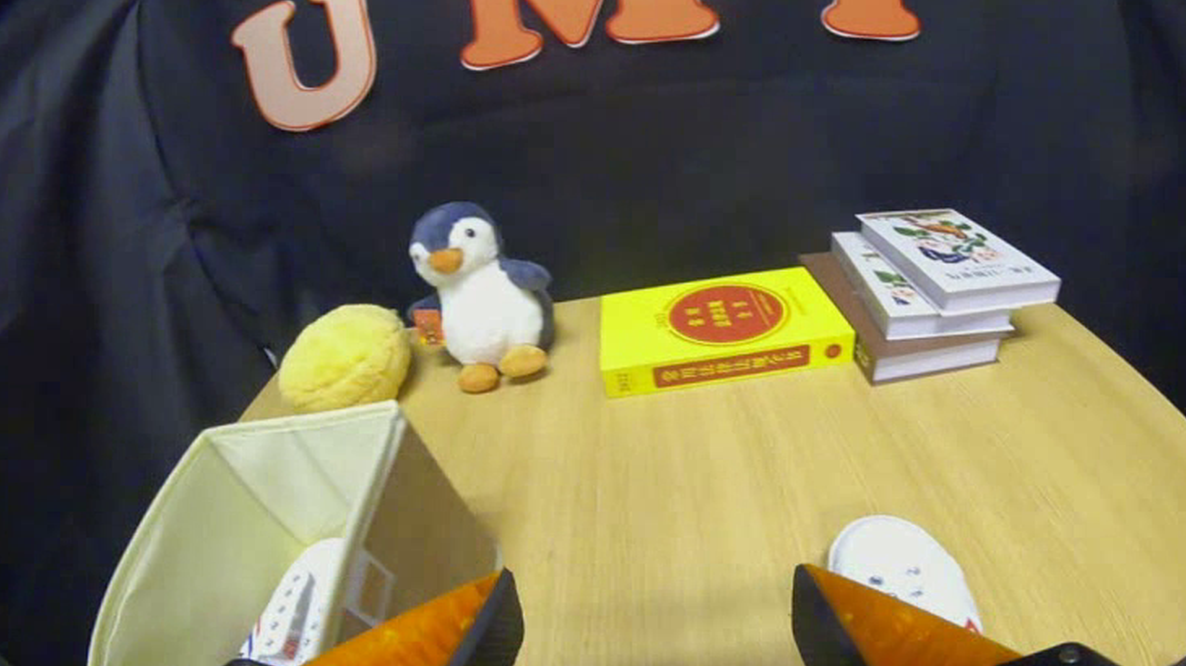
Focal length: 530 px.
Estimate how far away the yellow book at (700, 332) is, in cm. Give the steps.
Physical size ≈ 25.7 cm
Endpoints: (601, 348), (838, 311)
Size in the image = √((838 − 601)² + (348 − 311)²) = 240 px
Depth = focal length × physical size / size in the image = 530 × 25.7 / 240 = 56.8 cm
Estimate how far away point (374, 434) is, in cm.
30.0
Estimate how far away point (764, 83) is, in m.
0.64
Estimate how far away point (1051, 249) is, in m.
0.71
